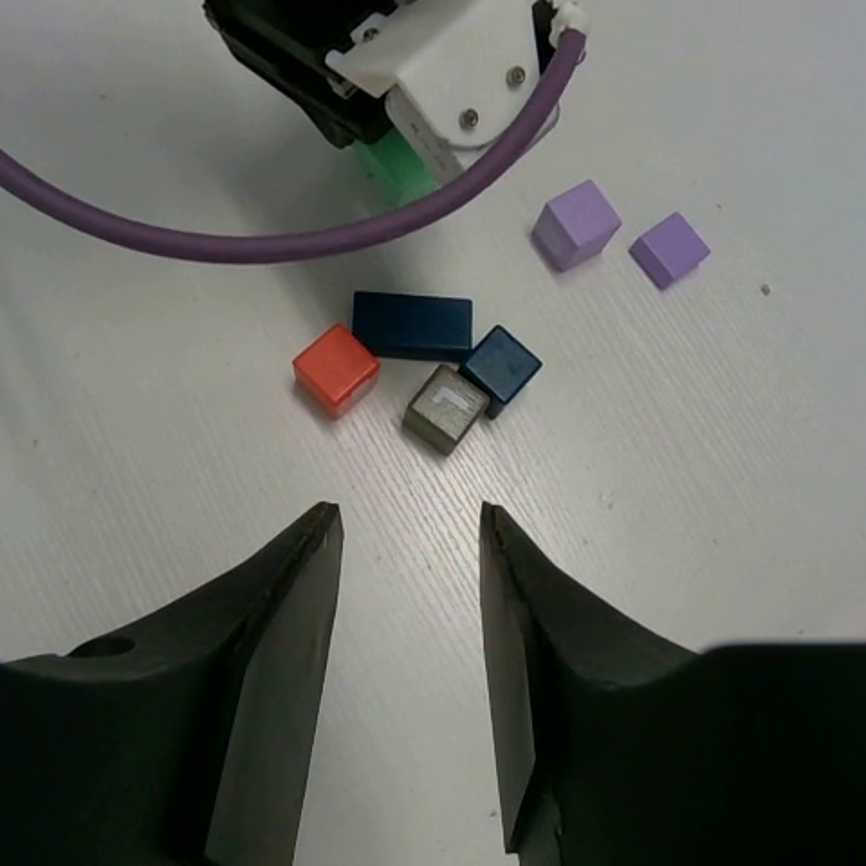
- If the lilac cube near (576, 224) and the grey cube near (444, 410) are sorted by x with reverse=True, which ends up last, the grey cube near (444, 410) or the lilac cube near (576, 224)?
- The grey cube
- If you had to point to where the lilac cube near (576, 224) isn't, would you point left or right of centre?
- Left
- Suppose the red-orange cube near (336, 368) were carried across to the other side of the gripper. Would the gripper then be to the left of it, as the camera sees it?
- Yes
